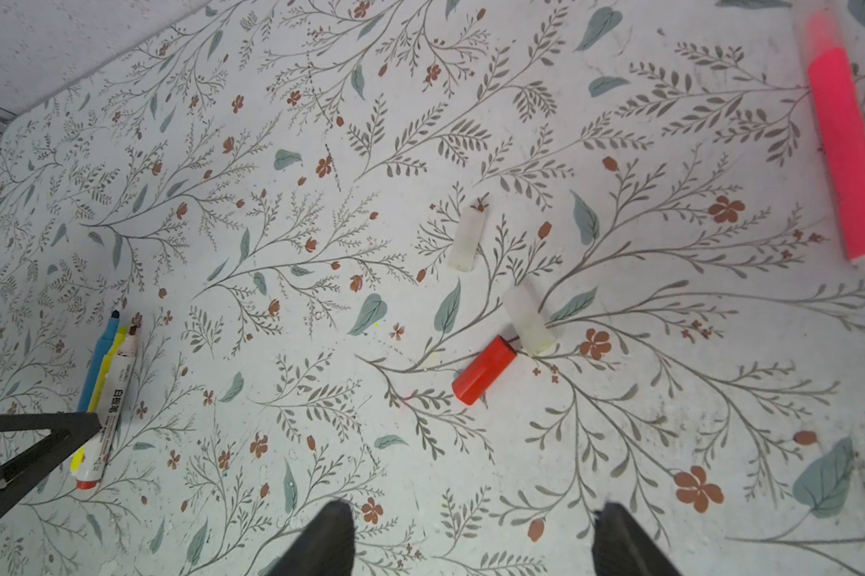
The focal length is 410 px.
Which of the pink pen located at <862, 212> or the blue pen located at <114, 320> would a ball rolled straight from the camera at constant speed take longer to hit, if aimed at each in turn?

the blue pen

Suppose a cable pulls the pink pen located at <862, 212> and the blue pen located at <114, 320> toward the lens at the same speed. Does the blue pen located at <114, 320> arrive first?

no

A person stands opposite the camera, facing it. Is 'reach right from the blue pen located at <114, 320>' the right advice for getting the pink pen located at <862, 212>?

no

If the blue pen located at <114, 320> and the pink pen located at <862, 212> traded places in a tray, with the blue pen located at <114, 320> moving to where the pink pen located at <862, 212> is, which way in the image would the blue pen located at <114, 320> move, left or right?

right

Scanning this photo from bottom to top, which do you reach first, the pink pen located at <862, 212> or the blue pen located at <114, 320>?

the blue pen

